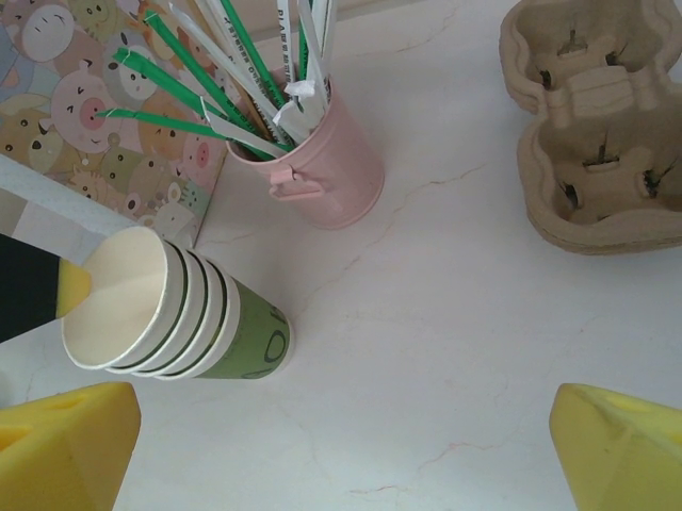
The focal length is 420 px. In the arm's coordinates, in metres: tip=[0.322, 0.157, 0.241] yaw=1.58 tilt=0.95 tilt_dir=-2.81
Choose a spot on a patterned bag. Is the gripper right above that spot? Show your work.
Patterned bag: pixel (96, 106)
Spot straight below the gripper: (477, 430)
Gap right in the picture ~ -0.258 m
Gap up in the picture ~ 0.245 m
Picture right, in the arm's axes = (cos(yaw), sin(yaw)) = (cos(1.58), sin(1.58)) = (-0.009, 1.000)
Picture up, in the arm's axes = (-sin(yaw), cos(yaw)) = (-1.000, -0.009)
Move = gap right * picture right + gap up * picture up = -0.258 * (-0.009, 1.000) + 0.245 * (-1.000, -0.009) = (-0.243, -0.260) m
Goal = tip + move = (0.322, 0.157) + (-0.243, -0.260) = (0.079, -0.103) m
Distance to move = sqrt((-0.243)**2 + (-0.260)**2) = 0.356 m
Lined up (within 0.02 m)? 0.356 >= 0.02, so no
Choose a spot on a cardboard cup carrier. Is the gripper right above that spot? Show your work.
Cardboard cup carrier: pixel (597, 138)
Spot straight below the gripper: (477, 430)
Gap right in the picture ~ 0.106 m
Gap up in the picture ~ 0.179 m
Picture right, in the arm's axes = (cos(yaw), sin(yaw)) = (cos(1.58), sin(1.58)) = (-0.009, 1.000)
Picture up, in the arm's axes = (-sin(yaw), cos(yaw)) = (-1.000, -0.009)
Move = gap right * picture right + gap up * picture up = 0.106 * (-0.009, 1.000) + 0.179 * (-1.000, -0.009) = (-0.180, 0.104) m
Goal = tip + move = (0.322, 0.157) + (-0.180, 0.104) = (0.142, 0.261) m
Distance to move = sqrt((-0.180)**2 + 0.104**2) = 0.208 m
Lined up (within 0.02 m)? 0.208 >= 0.02, so no
